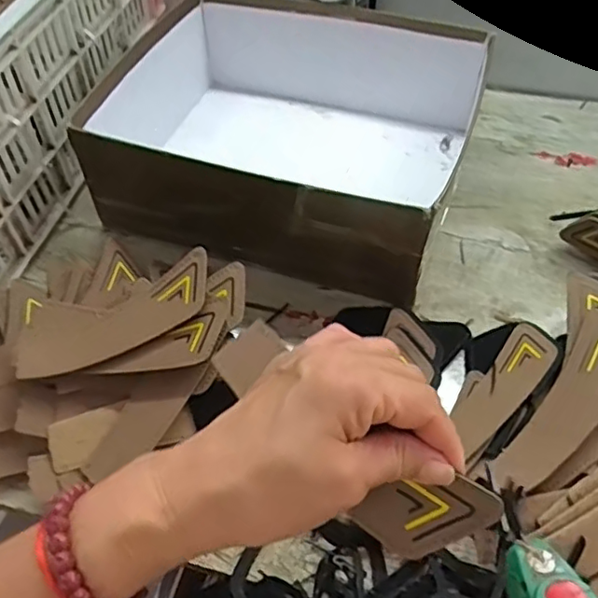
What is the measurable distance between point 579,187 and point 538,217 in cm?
6.7

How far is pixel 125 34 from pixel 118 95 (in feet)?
0.423

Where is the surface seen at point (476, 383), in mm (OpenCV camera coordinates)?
(136, 65, 470)

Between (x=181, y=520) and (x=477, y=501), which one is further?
(x=477, y=501)

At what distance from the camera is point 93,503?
0.236 meters

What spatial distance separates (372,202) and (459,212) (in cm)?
18.3

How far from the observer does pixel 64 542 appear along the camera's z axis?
8.65 inches

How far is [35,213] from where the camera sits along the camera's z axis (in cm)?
58.8

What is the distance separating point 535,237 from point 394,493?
0.403 meters

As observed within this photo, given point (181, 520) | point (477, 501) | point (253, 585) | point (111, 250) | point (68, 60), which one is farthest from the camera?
point (68, 60)

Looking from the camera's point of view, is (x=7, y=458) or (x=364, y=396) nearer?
(x=364, y=396)

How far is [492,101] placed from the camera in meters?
0.729

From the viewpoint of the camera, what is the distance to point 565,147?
68.2cm

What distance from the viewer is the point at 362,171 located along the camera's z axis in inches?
25.57

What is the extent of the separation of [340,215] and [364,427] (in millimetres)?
277

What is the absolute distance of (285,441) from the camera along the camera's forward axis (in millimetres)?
216

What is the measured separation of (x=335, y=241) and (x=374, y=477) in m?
0.299

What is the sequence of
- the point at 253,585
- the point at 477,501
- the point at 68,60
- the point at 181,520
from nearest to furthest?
the point at 181,520, the point at 477,501, the point at 253,585, the point at 68,60

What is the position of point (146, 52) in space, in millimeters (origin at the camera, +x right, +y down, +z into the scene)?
(-158, -254, 627)

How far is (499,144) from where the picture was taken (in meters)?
0.685

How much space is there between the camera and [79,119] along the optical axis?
535mm

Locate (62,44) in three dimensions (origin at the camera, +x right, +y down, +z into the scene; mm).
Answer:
(-226, -242, 578)

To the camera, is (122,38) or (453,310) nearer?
(453,310)
